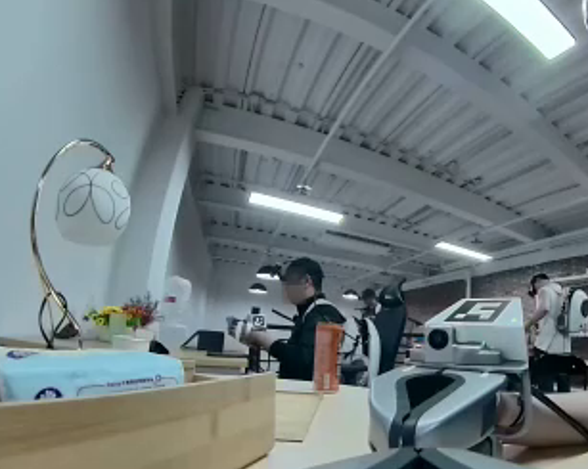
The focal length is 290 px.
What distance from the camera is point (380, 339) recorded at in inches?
58.00

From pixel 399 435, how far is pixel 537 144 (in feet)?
10.219

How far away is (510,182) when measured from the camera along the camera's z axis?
311.8 cm

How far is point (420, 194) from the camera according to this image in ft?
11.225

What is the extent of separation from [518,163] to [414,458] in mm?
3785

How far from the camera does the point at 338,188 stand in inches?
166.87

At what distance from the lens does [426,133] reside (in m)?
2.908

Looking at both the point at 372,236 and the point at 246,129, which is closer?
the point at 246,129

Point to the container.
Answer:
(117, 450)

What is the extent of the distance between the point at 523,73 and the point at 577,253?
3342 millimetres

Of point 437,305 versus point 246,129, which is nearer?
point 246,129

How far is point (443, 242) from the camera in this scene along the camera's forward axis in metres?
4.327

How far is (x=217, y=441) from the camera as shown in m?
0.199

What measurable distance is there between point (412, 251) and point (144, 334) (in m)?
4.587

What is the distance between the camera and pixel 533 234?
3.662 meters

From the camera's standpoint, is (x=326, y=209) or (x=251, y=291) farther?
(x=251, y=291)

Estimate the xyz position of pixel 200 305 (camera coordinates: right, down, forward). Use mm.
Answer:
(-1746, 1213, 5441)

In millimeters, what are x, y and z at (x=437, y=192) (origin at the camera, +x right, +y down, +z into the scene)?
(1775, -619, 3478)
